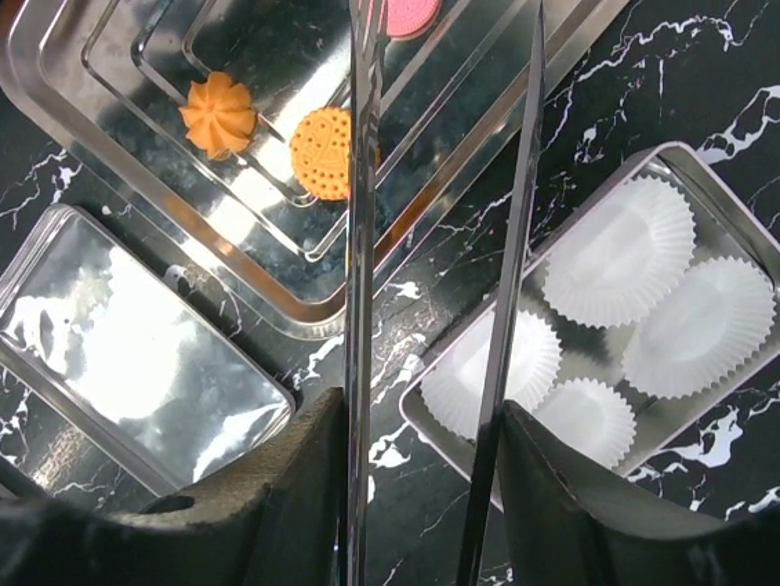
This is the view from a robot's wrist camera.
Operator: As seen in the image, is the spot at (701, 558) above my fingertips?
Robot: no
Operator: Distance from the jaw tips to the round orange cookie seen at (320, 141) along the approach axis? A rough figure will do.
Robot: 190 mm
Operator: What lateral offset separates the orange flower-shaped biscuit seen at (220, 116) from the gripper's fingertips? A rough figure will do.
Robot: 112 mm to the left
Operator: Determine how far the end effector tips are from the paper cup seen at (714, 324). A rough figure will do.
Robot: 197 mm
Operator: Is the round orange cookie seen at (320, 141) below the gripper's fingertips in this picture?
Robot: no
